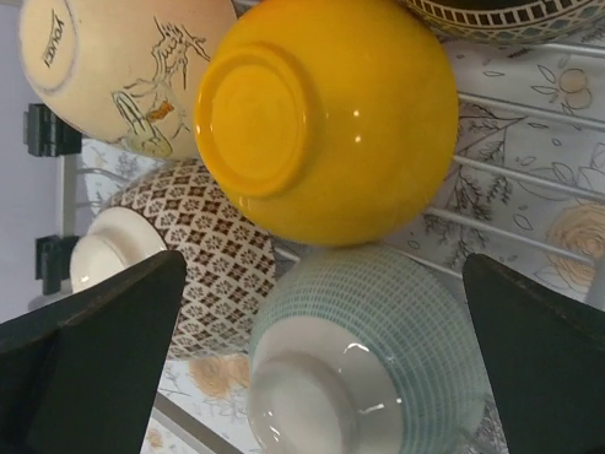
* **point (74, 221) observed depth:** 32.3 centimetres
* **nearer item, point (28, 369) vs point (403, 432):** Point (28, 369)
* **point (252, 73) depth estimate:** 15.9 centimetres
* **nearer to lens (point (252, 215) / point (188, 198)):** Point (252, 215)
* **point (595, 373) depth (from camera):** 7.5 centimetres
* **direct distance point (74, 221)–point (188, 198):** 12.9 centimetres
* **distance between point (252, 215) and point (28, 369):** 11.4 centimetres
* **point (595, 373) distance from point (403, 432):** 11.3 centimetres
